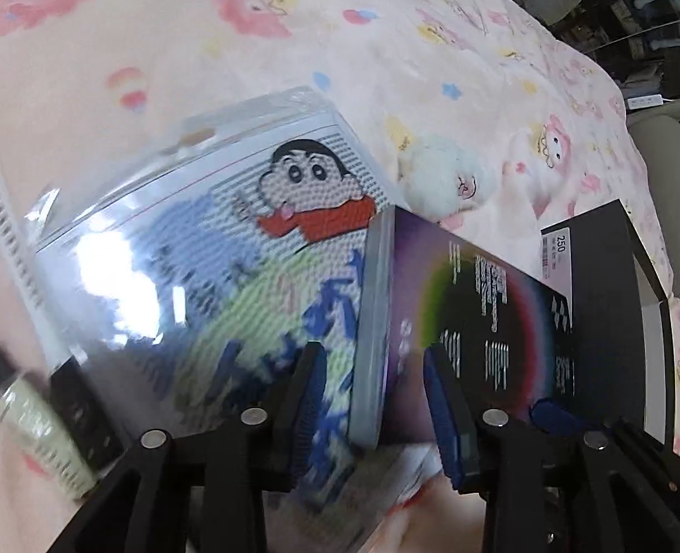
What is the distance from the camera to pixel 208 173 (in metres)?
0.149

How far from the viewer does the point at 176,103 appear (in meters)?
0.151

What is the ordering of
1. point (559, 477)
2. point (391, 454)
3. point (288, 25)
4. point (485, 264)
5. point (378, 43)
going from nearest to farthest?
point (559, 477) → point (391, 454) → point (485, 264) → point (288, 25) → point (378, 43)

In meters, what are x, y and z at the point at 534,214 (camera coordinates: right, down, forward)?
(0.187, -0.059, 0.289)

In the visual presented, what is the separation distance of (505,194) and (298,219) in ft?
0.665

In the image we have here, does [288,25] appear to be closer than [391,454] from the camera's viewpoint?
No

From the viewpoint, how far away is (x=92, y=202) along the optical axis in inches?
4.66

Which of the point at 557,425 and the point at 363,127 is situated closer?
the point at 557,425

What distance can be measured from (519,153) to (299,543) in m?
0.367

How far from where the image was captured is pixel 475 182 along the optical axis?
25.9 cm

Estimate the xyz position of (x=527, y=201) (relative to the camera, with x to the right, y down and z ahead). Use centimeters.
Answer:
(17.6, -7.0, 28.3)

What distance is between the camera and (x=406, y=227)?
0.165 m

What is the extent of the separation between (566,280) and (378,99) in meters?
0.218

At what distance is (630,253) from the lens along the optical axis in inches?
7.86

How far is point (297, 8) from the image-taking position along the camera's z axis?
0.736 ft

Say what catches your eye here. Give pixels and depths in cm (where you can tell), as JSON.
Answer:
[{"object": "pink printed bedspread", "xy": [319, 42], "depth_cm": 22.6}, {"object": "small green bottle", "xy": [40, 426]}, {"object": "white toothed strip", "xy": [1, 214]}, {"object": "cartoon bead-kit bag", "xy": [208, 265], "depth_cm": 13.8}]

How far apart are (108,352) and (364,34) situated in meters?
0.305

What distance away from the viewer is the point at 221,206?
0.482 feet
